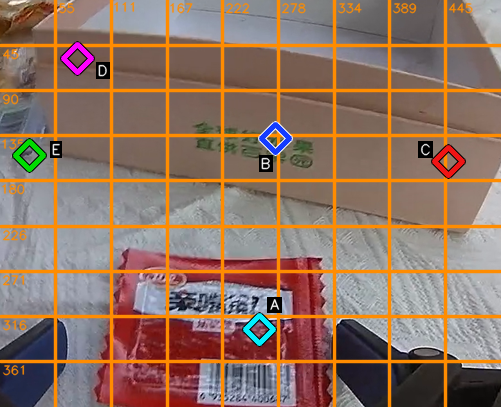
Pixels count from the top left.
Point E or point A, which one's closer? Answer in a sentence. The nearer to the camera, of point A and point E, is point A.
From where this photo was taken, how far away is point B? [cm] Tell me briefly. Measured from the camera, point B is 19.0 cm away.
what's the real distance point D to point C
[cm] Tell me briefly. From point D to point C it is 15.7 cm.
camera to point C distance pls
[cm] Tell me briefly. Point C is at a depth of 17.8 cm.
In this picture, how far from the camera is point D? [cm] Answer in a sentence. From the look of it, point D is 18.6 cm from the camera.
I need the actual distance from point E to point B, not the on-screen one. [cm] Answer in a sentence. Between point E and point B, the distance is 12.6 cm.
